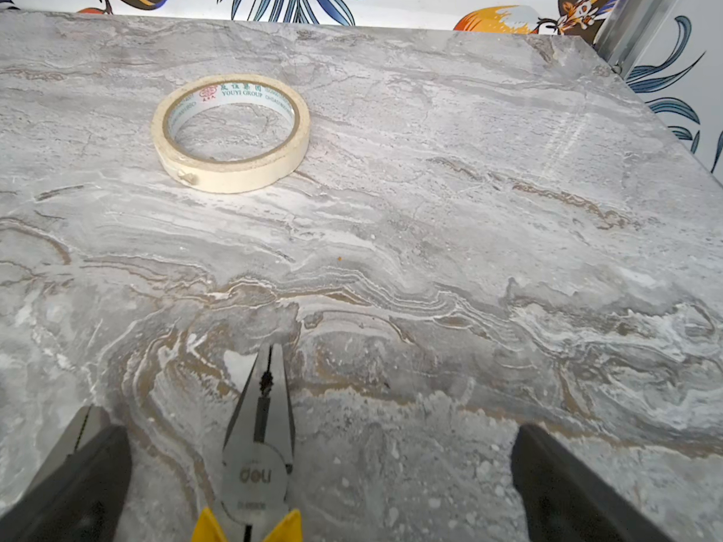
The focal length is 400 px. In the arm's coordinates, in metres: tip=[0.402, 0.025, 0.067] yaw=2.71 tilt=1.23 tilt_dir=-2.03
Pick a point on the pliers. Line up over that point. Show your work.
Pliers: pixel (252, 522)
Going straight down, the gripper lands at: (316, 503)
Offset right in the image ≈ -0.021 m
Offset up in the image ≈ -0.005 m
Image right, in the arm's axes = (cos(yaw), sin(yaw)) = (cos(2.71), sin(2.71)) = (-0.908, 0.418)
Image up, in the arm's axes = (-sin(yaw), cos(yaw)) = (-0.418, -0.908)
Move = offset right × image right + offset up × image up = -0.021 × (-0.908, 0.418) + (-0.005) × (-0.418, -0.908) = (0.021, -0.004) m
Target = tip + move = (0.402, 0.025) + (0.021, -0.004) = (0.423, 0.021) m
Length of the move = √(0.021² + (-0.004)²) = 0.021 m
Lined up before moving (within 0.02 m)? 0.021 ≥ 0.02, so no
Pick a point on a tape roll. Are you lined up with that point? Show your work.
Tape roll: pixel (244, 175)
Going straight down, the gripper lands at: (316, 503)
Offset right in the image ≈ -0.044 m
Offset up in the image ≈ 0.141 m
Image right, in the arm's axes = (cos(yaw), sin(yaw)) = (cos(2.71), sin(2.71)) = (-0.908, 0.418)
Image up, in the arm's axes = (-sin(yaw), cos(yaw)) = (-0.418, -0.908)
Move = offset right × image right + offset up × image up = -0.044 × (-0.908, 0.418) + 0.141 × (-0.418, -0.908) = (-0.019, -0.146) m
Target = tip + move = (0.402, 0.025) + (-0.019, -0.146) = (0.383, -0.121) m
Length of the move = √((-0.019)² + (-0.146)²) = 0.147 m
Lined up (within 0.02 m)? 0.147 ≥ 0.02, so no
